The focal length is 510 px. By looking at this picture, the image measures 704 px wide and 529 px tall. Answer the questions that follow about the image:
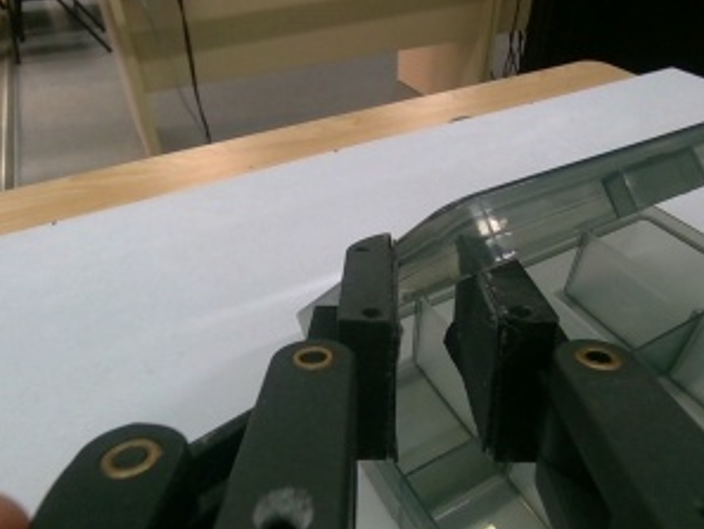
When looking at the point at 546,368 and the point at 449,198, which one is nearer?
the point at 546,368

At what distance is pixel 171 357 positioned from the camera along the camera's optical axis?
0.245 m

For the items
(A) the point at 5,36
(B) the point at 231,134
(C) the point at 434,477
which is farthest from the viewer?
(A) the point at 5,36

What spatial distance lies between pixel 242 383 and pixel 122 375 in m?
0.056

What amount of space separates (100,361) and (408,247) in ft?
0.650

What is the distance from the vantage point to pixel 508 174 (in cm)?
37.1

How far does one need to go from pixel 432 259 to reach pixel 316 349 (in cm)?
3.2

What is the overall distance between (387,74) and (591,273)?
225.1cm

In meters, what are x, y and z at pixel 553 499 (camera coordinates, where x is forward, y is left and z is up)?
(0.070, -0.028, -0.033)

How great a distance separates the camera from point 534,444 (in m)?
0.077

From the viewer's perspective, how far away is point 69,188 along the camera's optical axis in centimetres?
40.0

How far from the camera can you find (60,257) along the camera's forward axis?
30.2 cm

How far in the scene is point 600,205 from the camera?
0.094 metres

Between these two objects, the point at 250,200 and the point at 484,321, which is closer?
the point at 484,321

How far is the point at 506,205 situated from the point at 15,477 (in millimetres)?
213

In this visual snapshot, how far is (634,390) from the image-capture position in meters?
0.064

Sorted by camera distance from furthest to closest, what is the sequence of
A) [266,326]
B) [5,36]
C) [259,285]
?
[5,36] → [259,285] → [266,326]

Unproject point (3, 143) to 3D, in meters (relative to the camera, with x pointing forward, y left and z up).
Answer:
(1.923, 1.280, 0.445)

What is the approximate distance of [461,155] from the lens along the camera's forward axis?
0.394 metres

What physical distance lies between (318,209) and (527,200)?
25.1 cm

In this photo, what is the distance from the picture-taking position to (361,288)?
0.294 ft

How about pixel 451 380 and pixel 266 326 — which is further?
pixel 266 326

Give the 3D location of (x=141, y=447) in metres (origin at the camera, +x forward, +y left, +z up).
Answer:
(0.061, 0.025, -0.022)
